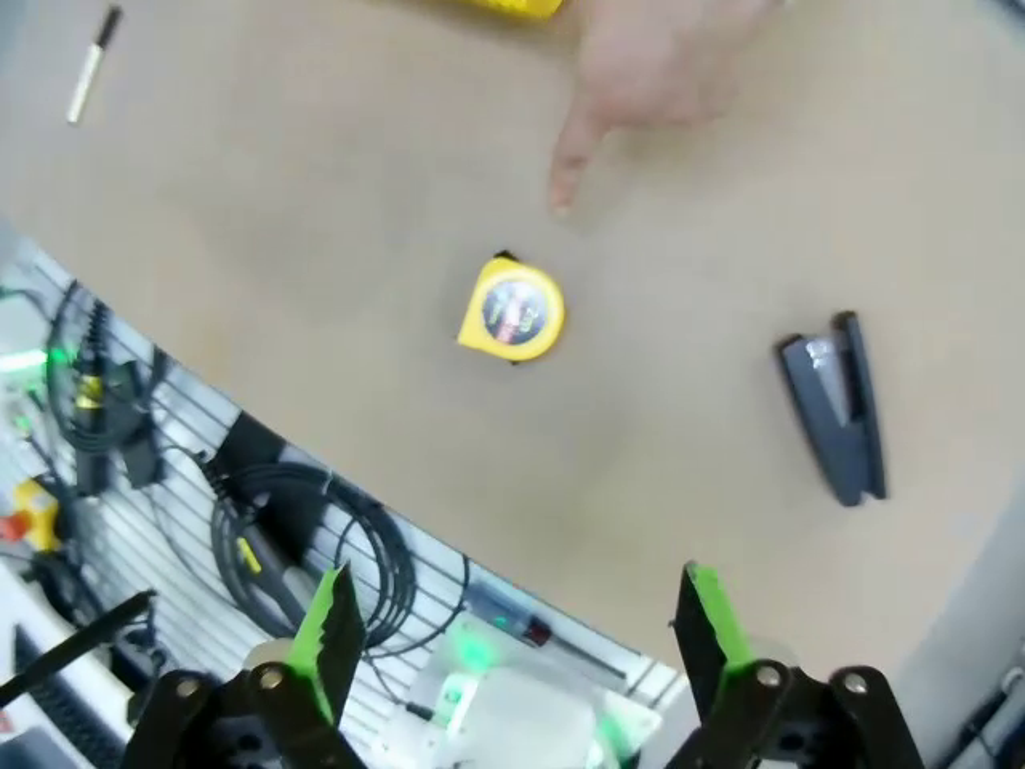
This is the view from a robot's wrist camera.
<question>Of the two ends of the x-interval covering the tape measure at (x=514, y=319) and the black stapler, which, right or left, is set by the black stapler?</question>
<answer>Right.</answer>
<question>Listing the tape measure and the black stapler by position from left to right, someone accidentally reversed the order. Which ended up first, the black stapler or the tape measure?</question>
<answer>The black stapler.</answer>
